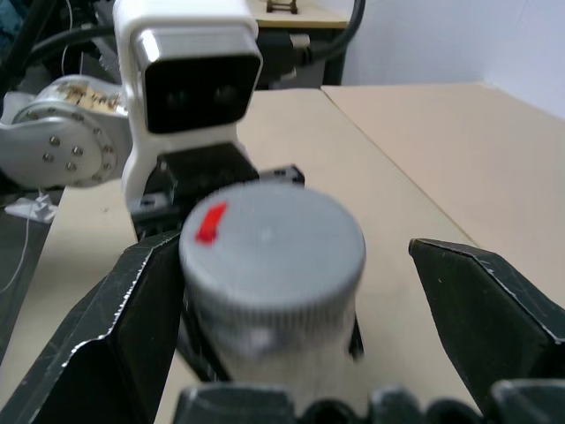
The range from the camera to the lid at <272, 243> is 3.4 inches.
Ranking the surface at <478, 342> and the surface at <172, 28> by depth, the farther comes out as the surface at <172, 28>.
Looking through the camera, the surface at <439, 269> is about 3.5 inches away.
